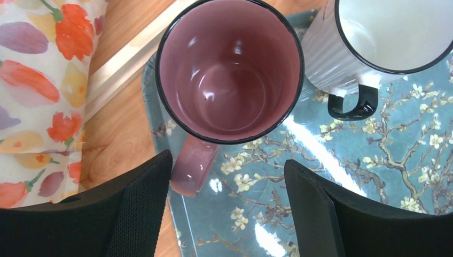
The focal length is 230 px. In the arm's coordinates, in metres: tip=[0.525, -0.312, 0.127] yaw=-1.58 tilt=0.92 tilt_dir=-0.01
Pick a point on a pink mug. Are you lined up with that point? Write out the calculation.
Pink mug: at (230, 57)
Where the gripper would land if lowered vertically: (231, 152)
Gap right in the image ~ -0.001 m
Gap up in the image ~ 0.074 m
Image right, in the arm's axes = (cos(yaw), sin(yaw)) = (cos(-1.58), sin(-1.58)) = (-0.009, -1.000)
Image up, in the arm's axes = (-sin(yaw), cos(yaw)) = (1.000, -0.009)
Move = gap right * image right + gap up * image up = -0.001 * (-0.009, -1.000) + 0.074 * (1.000, -0.009) = (0.074, 0.000) m
Target = tip + move = (0.525, -0.312) + (0.074, 0.000) = (0.599, -0.312) m
Distance to move = sqrt(0.074**2 + 0.000**2) = 0.074 m
Lined up (within 0.02 m)? 0.074 >= 0.02, so no
